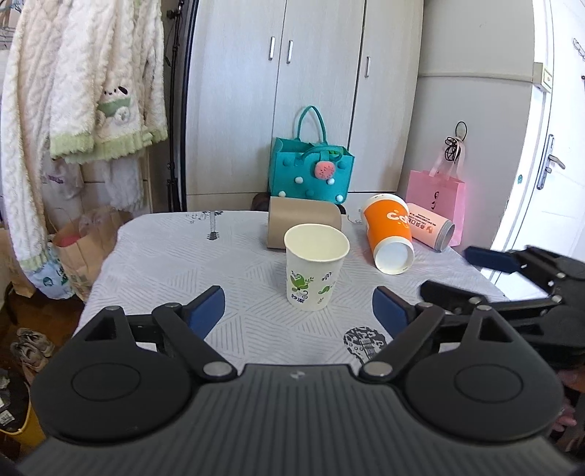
Camera-to-pink paper gift bag near (437, 194) range?
101.0 centimeters from the camera.

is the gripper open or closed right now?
The gripper is open.

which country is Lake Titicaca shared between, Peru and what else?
Bolivia

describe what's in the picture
A black gripper faces a table with a white patterned cover holding cup-shaped items, a tan block and a teal bag, with grey wardrobe doors behind.

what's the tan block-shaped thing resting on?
the patterned tabletop

Checking: how far is the grey wardrobe doors near (311, 91) from my camera right now?
The grey wardrobe doors near (311, 91) sit about 98.5 centimeters away.

Which is the far one, the white line-patterned tablecloth near (183, 263) or the teal felt handbag near (311, 175)?
It would be the teal felt handbag.

